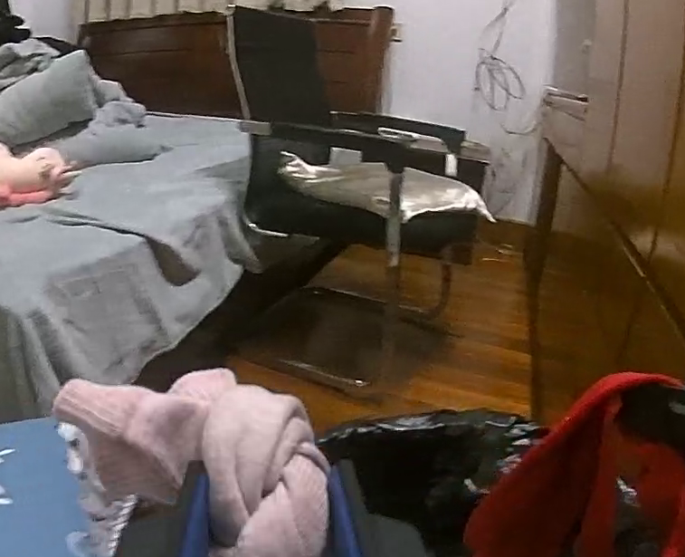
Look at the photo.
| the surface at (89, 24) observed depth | 9.1 ft |
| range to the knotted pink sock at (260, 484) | 0.4 ft |
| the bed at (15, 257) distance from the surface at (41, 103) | 2.8 ft |
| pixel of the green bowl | not found |
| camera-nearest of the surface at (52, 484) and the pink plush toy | the surface at (52, 484) |
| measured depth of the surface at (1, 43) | 4.8 ft |
